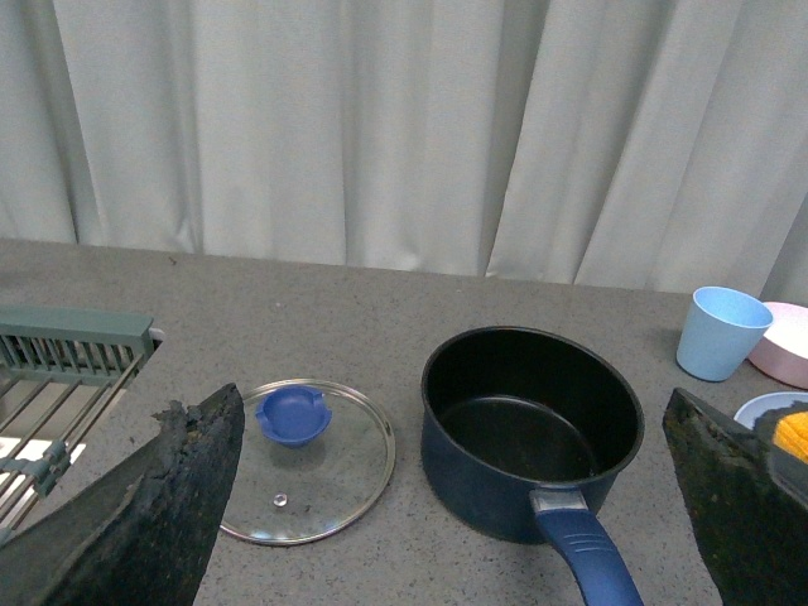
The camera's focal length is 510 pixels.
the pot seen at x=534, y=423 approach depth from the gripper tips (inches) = 10.9
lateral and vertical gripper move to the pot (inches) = right 4.4 and down 10.3
